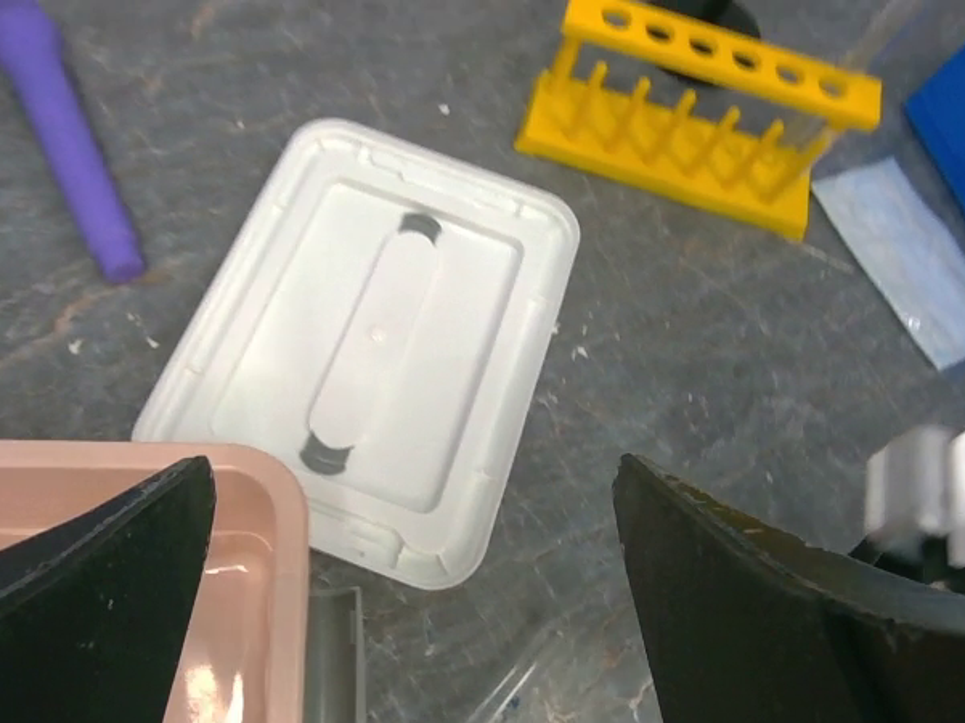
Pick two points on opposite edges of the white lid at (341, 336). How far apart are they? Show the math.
Real size: about 22.0 cm
Edges: (211, 286), (528, 408)
Size in pixels = sqrt((528 - 211)^2 + (408 - 286)^2) = 340 px
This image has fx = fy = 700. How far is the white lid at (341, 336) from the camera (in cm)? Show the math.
Distance = focal length * real size / size in pixels = 700 * 22.0 / 340 = 45.3 cm
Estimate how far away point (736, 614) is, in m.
0.09
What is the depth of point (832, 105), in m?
0.47
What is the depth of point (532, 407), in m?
0.46
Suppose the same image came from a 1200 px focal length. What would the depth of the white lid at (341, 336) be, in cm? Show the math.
Distance = focal length * real size / size in pixels = 1200 * 22.0 / 340 = 77.6 cm
